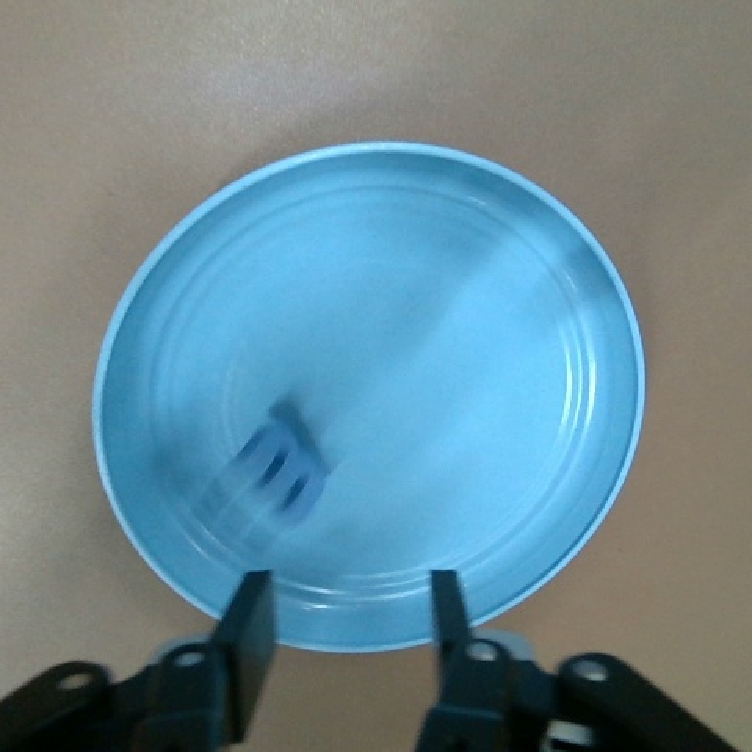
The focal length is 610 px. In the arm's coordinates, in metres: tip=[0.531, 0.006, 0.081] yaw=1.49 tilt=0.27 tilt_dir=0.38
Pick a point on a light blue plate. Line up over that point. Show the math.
Light blue plate: at (436, 314)
Spot straight below the gripper: (336, 456)
Error right in the image ≈ 0.040 m
Error up in the image ≈ 0.056 m
Image right, in the arm's axes = (cos(yaw), sin(yaw)) = (cos(1.49), sin(1.49)) = (0.081, 0.997)
Image up, in the arm's axes = (-sin(yaw), cos(yaw)) = (-0.997, 0.081)
Move = error right * image right + error up * image up = 0.040 * (0.081, 0.997) + 0.056 * (-0.997, 0.081) = (-0.053, 0.044) m
Goal = tip + move = (0.531, 0.006) + (-0.053, 0.044) = (0.478, 0.050) m
Distance to move = sqrt((-0.053)^2 + 0.044^2) = 0.069 m
Lined up to begin with (within 0.02 m)? 0.069 >= 0.02, so no
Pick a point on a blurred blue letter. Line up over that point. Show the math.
Blurred blue letter: at (271, 478)
Spot straight below the gripper: (336, 456)
Error right in the image ≈ -0.026 m
Error up in the image ≈ -0.005 m
Image right, in the arm's axes = (cos(yaw), sin(yaw)) = (cos(1.49), sin(1.49)) = (0.081, 0.997)
Image up, in the arm's axes = (-sin(yaw), cos(yaw)) = (-0.997, 0.081)
Move = error right * image right + error up * image up = -0.026 * (0.081, 0.997) + (-0.005) * (-0.997, 0.081) = (0.003, -0.026) m
Goal = tip + move = (0.531, 0.006) + (0.003, -0.026) = (0.534, -0.020) m
Distance to move = sqrt(0.003^2 + (-0.026)^2) = 0.026 m
Lined up to begin with (within 0.02 m)? 0.026 >= 0.02, so no
